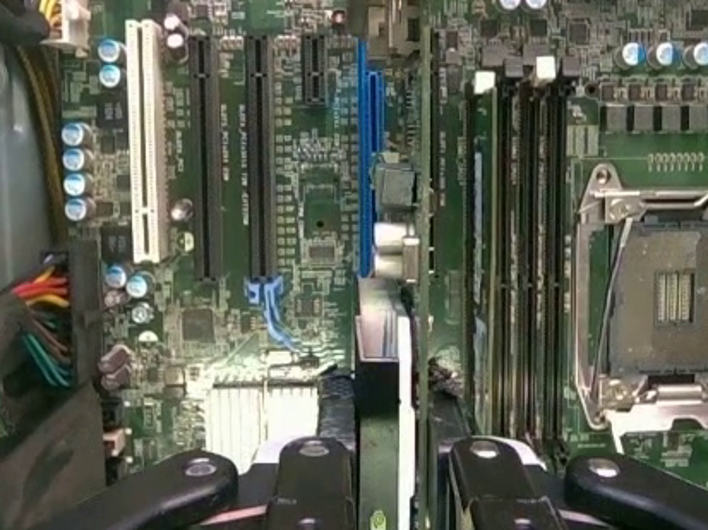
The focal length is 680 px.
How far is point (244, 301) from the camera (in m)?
0.256
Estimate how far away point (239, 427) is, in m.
0.257
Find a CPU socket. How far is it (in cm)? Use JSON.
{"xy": [678, 337], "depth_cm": 25.8}
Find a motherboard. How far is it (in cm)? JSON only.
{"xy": [654, 126], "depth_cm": 25.0}
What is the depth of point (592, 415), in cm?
25.8
